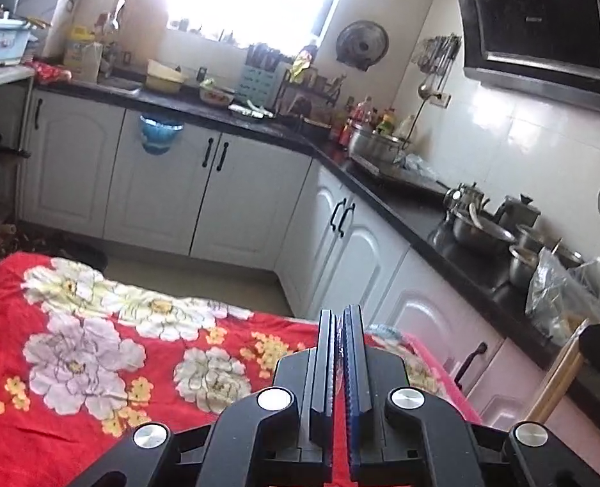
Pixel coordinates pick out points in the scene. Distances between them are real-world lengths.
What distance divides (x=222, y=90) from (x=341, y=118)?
646 millimetres

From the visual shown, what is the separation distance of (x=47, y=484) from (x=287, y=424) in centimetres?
38.1

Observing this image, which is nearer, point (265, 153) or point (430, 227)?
point (430, 227)

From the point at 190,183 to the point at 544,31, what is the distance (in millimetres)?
1500

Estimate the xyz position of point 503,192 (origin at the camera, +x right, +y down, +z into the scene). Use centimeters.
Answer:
(78.3, -19.5, 137.8)

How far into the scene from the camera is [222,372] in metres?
0.514

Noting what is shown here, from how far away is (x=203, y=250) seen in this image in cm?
177.7

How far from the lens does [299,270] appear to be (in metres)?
1.655

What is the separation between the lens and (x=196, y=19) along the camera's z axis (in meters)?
1.825

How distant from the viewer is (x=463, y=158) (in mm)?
1625

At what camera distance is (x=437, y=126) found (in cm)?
182.7

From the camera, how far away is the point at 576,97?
100.9 cm

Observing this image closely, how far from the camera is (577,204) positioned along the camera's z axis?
1.047m

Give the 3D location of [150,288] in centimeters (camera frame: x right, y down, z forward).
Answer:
(-62.9, 19.0, 157.1)

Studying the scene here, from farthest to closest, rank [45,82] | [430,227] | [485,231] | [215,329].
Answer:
[45,82] → [430,227] → [485,231] → [215,329]

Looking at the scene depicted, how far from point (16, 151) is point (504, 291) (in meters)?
1.491

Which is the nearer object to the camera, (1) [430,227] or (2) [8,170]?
(1) [430,227]

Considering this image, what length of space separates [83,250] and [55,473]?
4.831 feet

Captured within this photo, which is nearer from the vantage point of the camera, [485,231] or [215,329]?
[215,329]

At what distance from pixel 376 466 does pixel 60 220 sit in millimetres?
1809

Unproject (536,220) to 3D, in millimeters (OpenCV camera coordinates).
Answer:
(824, -75, 1200)

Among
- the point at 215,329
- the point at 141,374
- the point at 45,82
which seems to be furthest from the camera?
the point at 45,82

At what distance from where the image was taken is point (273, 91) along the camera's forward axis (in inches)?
79.88
